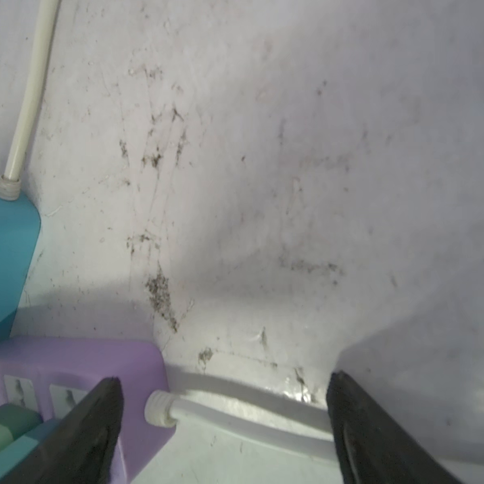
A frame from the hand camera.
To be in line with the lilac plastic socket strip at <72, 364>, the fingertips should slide 0.074m to the left.
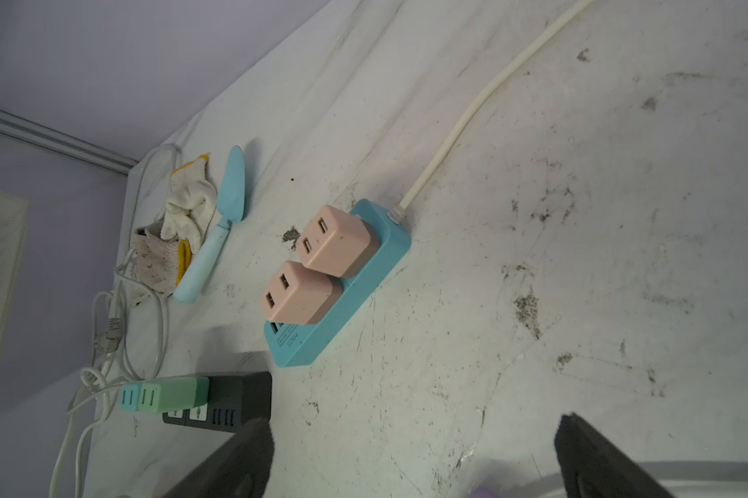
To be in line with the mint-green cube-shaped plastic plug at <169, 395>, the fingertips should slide 0.225m to the left.
